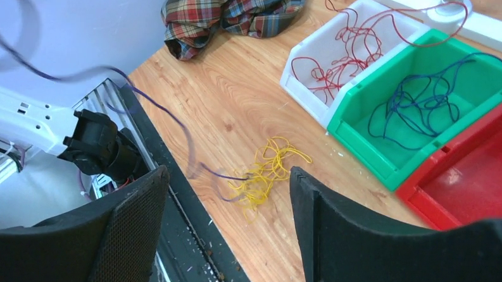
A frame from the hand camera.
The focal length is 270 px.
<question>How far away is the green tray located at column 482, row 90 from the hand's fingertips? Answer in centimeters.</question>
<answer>36.3 centimeters.</answer>
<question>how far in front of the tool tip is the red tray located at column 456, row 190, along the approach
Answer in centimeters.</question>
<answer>8.0 centimeters.</answer>
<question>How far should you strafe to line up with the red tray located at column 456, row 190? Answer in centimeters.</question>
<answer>Right by 26.5 centimeters.</answer>
